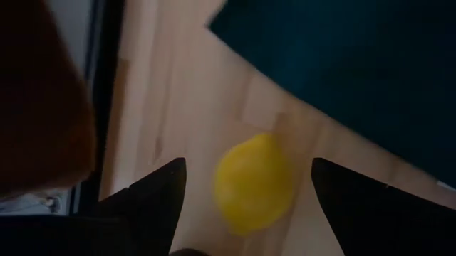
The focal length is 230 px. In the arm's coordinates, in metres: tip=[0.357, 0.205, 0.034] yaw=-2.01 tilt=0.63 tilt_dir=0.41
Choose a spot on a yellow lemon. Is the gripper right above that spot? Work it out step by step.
Yellow lemon: pixel (254, 180)
Spot straight below the gripper: (257, 168)
Gap right in the picture ≈ -0.002 m
Gap up in the picture ≈ -0.007 m
Picture right, in the arm's axes = (cos(yaw), sin(yaw)) = (cos(-2.01), sin(-2.01)) = (-0.425, -0.905)
Picture up, in the arm's axes = (-sin(yaw), cos(yaw)) = (0.905, -0.425)
Move = gap right × picture right + gap up × picture up = -0.002 × (-0.425, -0.905) + (-0.007) × (0.905, -0.425) = (-0.005, 0.005) m
Target = tip + move = (0.357, 0.205) + (-0.005, 0.005) = (0.352, 0.210) m
Length of the move = √((-0.005)² + 0.005²) = 0.007 m
Lined up (within 0.02 m)? 0.007 < 0.02, so yes
